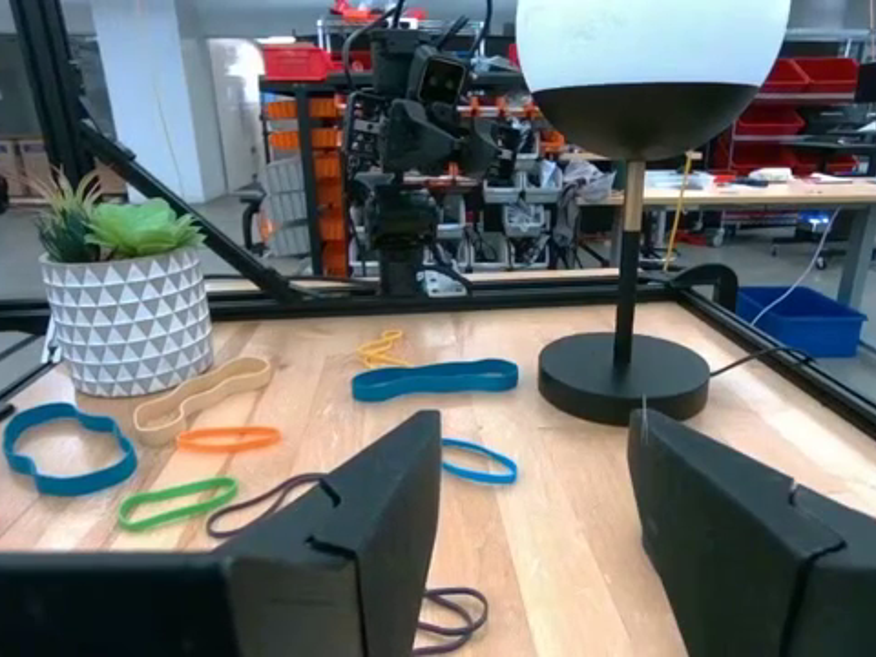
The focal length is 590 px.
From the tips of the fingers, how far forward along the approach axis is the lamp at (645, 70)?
approx. 12.7 inches
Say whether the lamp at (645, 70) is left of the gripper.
no
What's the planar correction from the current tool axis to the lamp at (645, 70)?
3.9 inches to the right, 3.2 inches up
